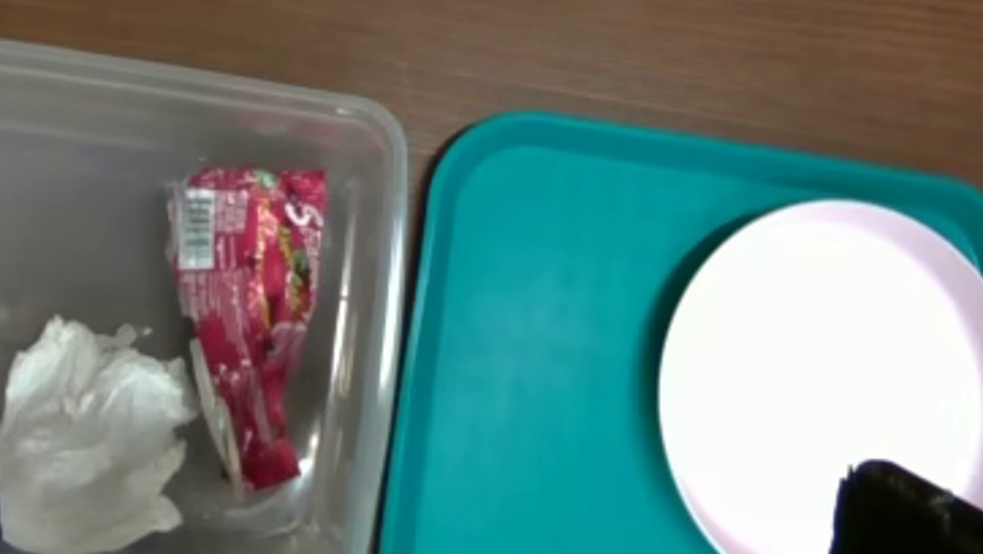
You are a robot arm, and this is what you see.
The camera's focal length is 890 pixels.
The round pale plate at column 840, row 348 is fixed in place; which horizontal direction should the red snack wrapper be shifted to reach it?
Right

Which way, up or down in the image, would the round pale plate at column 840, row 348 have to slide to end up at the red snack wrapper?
Up

